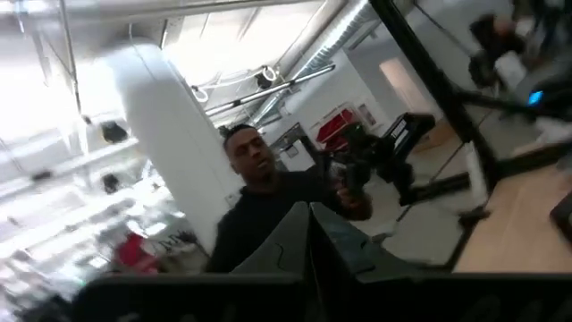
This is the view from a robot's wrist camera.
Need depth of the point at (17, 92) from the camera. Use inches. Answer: Approximately 87.6 inches
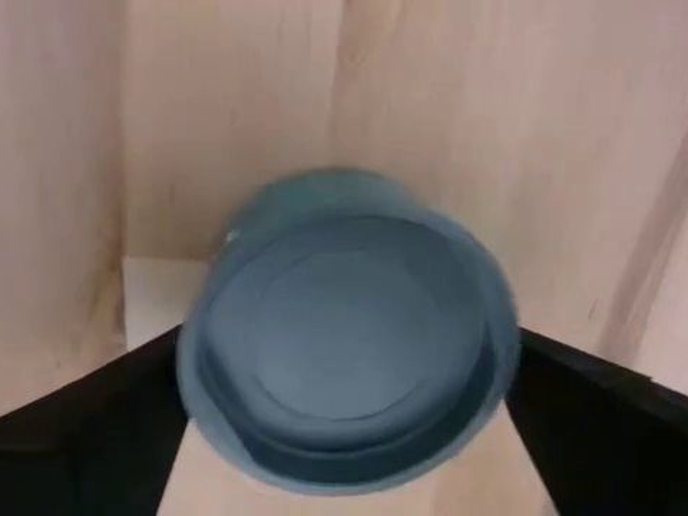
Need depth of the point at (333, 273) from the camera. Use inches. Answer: Approximately 3.5 inches
